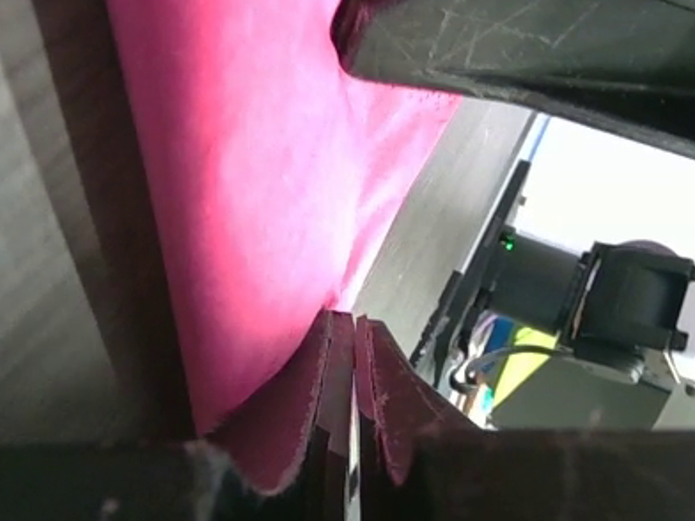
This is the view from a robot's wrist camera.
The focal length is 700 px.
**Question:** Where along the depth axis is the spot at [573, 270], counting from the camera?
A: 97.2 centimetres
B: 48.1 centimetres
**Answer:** B

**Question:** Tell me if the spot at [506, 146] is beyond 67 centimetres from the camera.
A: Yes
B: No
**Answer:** B

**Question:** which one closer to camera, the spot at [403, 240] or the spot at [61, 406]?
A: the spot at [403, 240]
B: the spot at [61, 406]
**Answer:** B

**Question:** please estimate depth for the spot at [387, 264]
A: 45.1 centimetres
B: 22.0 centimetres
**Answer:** B

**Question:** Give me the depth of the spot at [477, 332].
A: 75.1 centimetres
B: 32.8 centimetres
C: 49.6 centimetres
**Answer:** C

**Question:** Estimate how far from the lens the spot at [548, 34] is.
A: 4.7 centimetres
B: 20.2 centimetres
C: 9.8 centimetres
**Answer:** C

